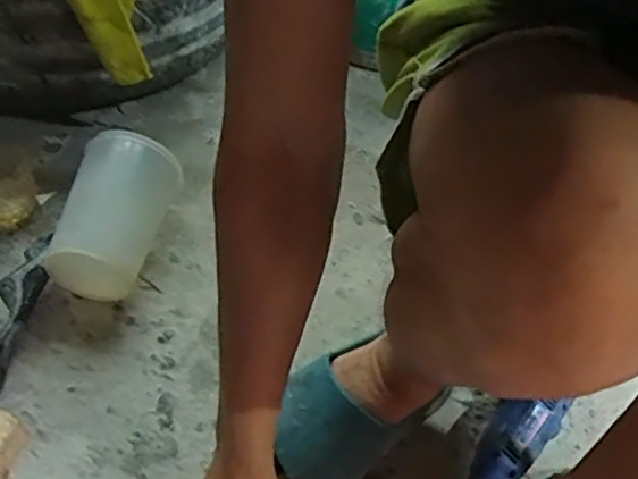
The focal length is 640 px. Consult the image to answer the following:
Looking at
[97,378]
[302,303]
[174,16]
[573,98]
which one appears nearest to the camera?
[573,98]

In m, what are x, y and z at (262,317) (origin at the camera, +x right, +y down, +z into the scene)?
(-0.038, 0.051, 0.430)

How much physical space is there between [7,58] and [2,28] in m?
0.03

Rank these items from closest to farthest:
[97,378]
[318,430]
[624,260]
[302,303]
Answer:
1. [624,260]
2. [302,303]
3. [318,430]
4. [97,378]

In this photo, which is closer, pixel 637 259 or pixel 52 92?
pixel 637 259

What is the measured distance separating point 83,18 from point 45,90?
0.13 m

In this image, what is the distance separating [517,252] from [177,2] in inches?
27.60

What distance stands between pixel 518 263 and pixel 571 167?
3.8 cm

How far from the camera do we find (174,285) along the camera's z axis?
70.9cm

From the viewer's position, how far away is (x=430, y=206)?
28.9 cm

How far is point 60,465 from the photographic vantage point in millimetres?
580

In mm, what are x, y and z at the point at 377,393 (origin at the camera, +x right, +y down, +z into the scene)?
(51, 135, 581)

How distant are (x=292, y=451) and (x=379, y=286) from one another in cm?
25.4

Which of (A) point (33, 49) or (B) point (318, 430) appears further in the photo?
(A) point (33, 49)

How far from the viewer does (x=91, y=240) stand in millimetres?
646

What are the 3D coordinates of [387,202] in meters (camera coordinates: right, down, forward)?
(0.044, -0.025, 0.422)

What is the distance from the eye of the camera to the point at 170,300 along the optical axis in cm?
69.6

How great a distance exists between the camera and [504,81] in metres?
0.29

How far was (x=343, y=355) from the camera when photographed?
2.058 feet

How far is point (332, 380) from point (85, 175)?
13.06 inches

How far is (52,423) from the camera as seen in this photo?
601mm

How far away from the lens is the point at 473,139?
0.28 metres

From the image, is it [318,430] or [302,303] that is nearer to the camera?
[302,303]
